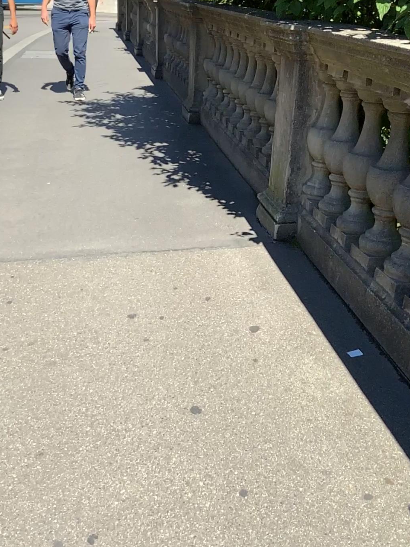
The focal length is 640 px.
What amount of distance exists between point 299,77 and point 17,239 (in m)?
1.70

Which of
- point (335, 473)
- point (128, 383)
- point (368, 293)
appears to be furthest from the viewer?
point (368, 293)

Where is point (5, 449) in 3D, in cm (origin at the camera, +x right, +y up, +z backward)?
(-58, -51, -187)

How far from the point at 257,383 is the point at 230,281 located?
0.82m

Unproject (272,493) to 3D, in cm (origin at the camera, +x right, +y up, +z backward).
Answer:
(18, -60, -171)

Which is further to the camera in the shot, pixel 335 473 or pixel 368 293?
pixel 368 293

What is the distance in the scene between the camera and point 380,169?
2.51 m

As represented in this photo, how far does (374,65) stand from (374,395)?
3.84ft

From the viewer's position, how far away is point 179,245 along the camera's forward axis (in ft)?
10.9

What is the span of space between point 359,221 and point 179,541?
1679 mm

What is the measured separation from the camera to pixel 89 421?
199 cm

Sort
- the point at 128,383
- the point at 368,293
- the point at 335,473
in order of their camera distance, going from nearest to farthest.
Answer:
the point at 335,473 → the point at 128,383 → the point at 368,293

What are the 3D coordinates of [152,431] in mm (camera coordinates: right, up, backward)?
(-162, -485, -1958)

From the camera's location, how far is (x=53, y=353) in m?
2.36

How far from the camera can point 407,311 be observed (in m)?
2.26

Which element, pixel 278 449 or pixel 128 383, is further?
pixel 128 383

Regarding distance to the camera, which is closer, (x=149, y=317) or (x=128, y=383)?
(x=128, y=383)

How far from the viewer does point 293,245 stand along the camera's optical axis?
130 inches

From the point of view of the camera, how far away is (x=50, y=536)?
5.17 ft

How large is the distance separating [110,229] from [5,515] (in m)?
2.09

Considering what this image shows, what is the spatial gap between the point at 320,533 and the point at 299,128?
2205 millimetres

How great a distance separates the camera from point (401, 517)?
5.36ft

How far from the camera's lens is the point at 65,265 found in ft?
10.2
